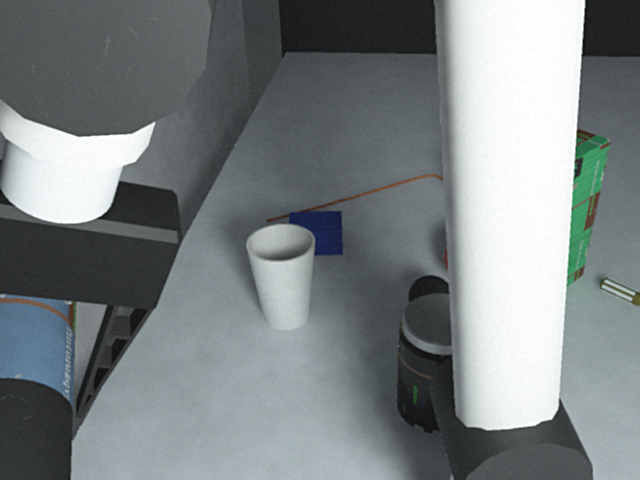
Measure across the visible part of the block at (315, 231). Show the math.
Real span ≈ 6.4 cm
Edge pixels: (315, 212), (317, 255)
Span in pixels = √((317 - 315)² + (255 - 212)²) = 43 px
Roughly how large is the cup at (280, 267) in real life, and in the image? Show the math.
Real span ≈ 13.2 cm
Edge pixels: (280, 224), (280, 329)
Span in pixels = 329 - 224 = 105 px
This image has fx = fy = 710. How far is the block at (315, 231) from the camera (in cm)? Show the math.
Depth = focal length · real span / span in pixels = 710 · 6.4 / 43 = 105.7 cm
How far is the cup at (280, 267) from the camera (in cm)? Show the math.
Depth = focal length · real span / span in pixels = 710 · 13.2 / 105 = 89.3 cm
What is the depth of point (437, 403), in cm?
53.7
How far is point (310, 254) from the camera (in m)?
0.85
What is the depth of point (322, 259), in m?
1.03
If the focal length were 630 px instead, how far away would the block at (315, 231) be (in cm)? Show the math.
Depth = focal length · real span / span in pixels = 630 · 6.4 / 43 = 93.8 cm
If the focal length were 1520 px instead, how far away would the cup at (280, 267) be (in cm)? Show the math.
Depth = focal length · real span / span in pixels = 1520 · 13.2 / 105 = 191.1 cm
